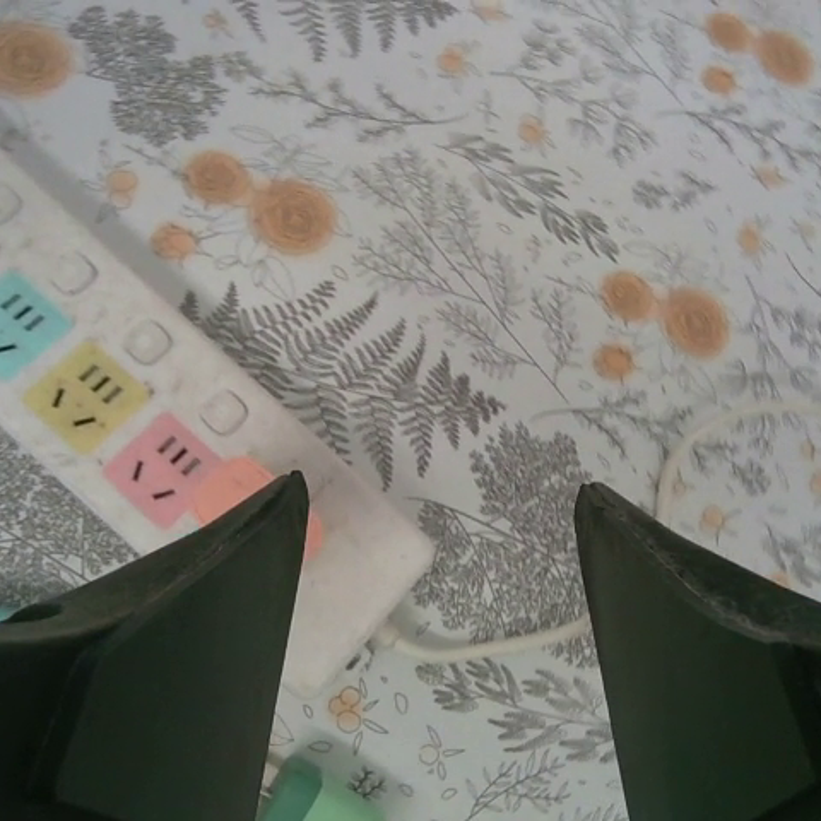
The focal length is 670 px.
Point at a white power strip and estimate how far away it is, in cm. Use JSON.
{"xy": [86, 366], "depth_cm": 26.2}
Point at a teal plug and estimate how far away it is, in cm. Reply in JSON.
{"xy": [301, 794], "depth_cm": 24.7}
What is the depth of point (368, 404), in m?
0.313
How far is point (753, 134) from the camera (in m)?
0.403
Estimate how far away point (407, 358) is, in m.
0.323
